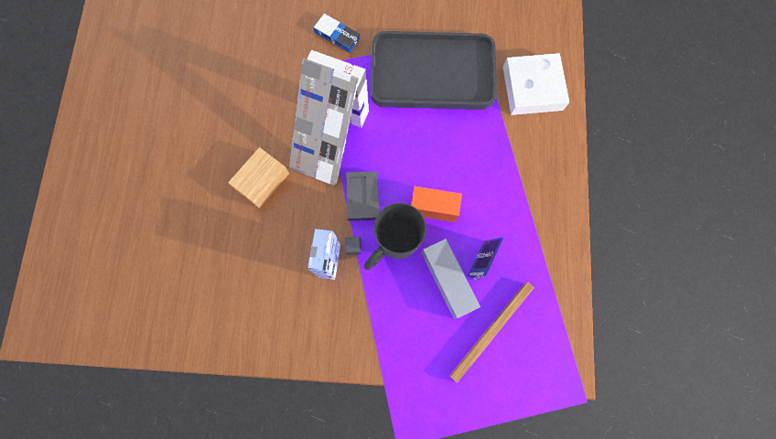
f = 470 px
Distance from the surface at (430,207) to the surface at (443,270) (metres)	0.09 m
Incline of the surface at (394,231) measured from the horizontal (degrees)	0 degrees
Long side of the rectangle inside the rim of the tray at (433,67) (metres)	0.20 m
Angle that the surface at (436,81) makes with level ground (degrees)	0 degrees
